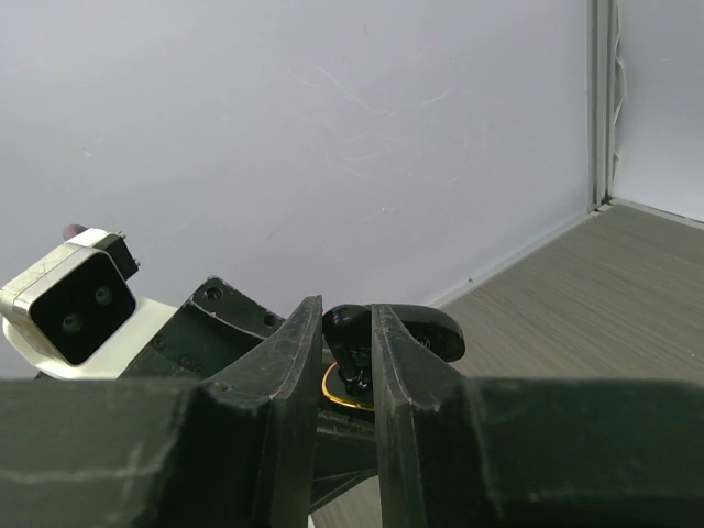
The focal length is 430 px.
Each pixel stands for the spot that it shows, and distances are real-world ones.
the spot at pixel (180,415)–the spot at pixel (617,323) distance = 649 mm
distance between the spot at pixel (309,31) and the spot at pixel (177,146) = 214 mm
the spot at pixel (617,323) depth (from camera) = 569 mm
